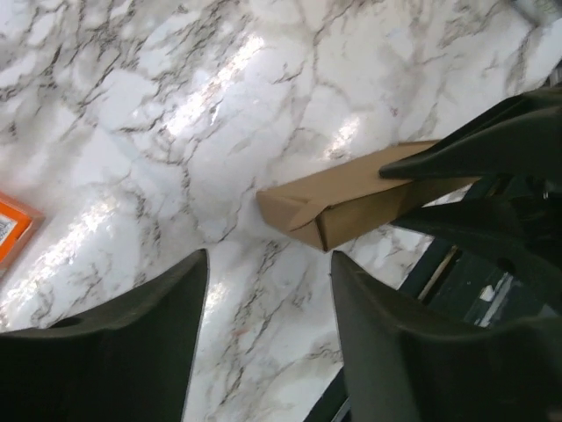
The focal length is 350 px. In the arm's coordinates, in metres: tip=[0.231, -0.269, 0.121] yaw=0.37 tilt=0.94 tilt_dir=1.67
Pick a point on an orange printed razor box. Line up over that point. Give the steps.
Orange printed razor box: pixel (20, 220)
Spot straight below the gripper: (224, 244)
Offset right in the image ≈ -0.117 m
Offset up in the image ≈ 0.017 m
Image right, in the arm's axes = (cos(yaw), sin(yaw)) = (cos(0.37), sin(0.37)) = (0.932, 0.362)
Image up, in the arm's axes = (-sin(yaw), cos(yaw)) = (-0.362, 0.932)
Move = offset right · image right + offset up · image up = -0.117 · (0.932, 0.362) + 0.017 · (-0.362, 0.932) = (-0.115, -0.027) m
New position = tip + move = (0.231, -0.269) + (-0.115, -0.027) = (0.116, -0.296) m
Length of the move = √((-0.115)² + (-0.027)²) = 0.118 m
Lined up before the move (within 0.02 m)? 0.118 ≥ 0.02, so no
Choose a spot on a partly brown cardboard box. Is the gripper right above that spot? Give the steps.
Partly brown cardboard box: pixel (336, 204)
Spot straight below the gripper: (224, 244)
Offset right in the image ≈ 0.039 m
Offset up in the image ≈ 0.023 m
Image right, in the arm's axes = (cos(yaw), sin(yaw)) = (cos(0.37), sin(0.37)) = (0.932, 0.362)
Image up, in the arm's axes = (-sin(yaw), cos(yaw)) = (-0.362, 0.932)
Move = offset right · image right + offset up · image up = 0.039 · (0.932, 0.362) + 0.023 · (-0.362, 0.932) = (0.028, 0.036) m
New position = tip + move = (0.231, -0.269) + (0.028, 0.036) = (0.259, -0.233) m
Length of the move = √(0.028² + 0.036²) = 0.046 m
Lined up (within 0.02 m)? 0.046 ≥ 0.02, so no
